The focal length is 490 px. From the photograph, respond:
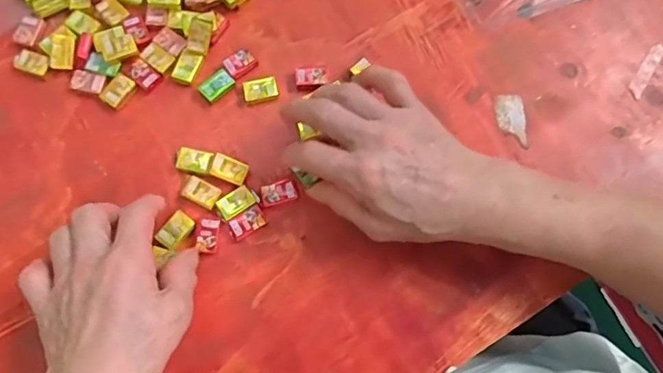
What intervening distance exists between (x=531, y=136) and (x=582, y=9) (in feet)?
0.416

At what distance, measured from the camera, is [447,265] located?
0.357 m

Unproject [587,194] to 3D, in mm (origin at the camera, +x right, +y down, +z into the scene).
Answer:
(155, 5, 299)

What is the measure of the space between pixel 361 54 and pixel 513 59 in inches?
4.90

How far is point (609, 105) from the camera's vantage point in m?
0.394

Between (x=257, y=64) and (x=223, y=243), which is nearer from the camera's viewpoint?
(x=223, y=243)

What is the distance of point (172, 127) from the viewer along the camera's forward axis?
1.252 feet

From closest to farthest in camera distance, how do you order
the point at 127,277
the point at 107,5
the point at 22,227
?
the point at 127,277 < the point at 22,227 < the point at 107,5

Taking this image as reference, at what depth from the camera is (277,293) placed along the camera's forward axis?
1.146 ft

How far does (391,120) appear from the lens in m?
0.304

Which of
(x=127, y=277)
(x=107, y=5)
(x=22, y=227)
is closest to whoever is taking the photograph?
(x=127, y=277)

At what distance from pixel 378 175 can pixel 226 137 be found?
0.478 feet

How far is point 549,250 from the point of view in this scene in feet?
0.971

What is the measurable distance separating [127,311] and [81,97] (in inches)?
7.80

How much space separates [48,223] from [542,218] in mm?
336

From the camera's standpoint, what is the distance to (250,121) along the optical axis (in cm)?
38.4

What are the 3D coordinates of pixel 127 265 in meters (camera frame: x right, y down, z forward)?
(-0.115, 0.044, 0.277)

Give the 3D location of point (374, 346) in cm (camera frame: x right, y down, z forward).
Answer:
(3.0, 11.1, 34.1)

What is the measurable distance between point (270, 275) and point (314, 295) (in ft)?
0.114

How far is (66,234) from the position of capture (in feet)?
1.007

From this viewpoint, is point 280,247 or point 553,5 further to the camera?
point 553,5

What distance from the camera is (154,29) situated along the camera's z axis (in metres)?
0.395

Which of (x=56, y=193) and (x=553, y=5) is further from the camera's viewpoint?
(x=553, y=5)
